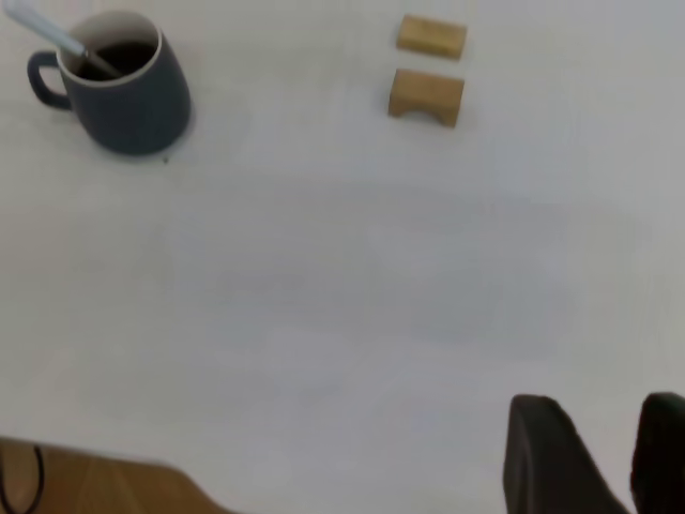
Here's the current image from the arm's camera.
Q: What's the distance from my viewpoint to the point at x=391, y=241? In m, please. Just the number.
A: 0.541
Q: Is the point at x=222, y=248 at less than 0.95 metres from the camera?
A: yes
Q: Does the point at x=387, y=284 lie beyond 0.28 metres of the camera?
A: yes
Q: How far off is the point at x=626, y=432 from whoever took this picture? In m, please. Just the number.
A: 0.473
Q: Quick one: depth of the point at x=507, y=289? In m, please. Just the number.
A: 0.522
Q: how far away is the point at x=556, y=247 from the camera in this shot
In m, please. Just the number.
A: 0.540
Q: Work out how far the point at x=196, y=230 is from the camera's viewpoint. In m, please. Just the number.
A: 0.543
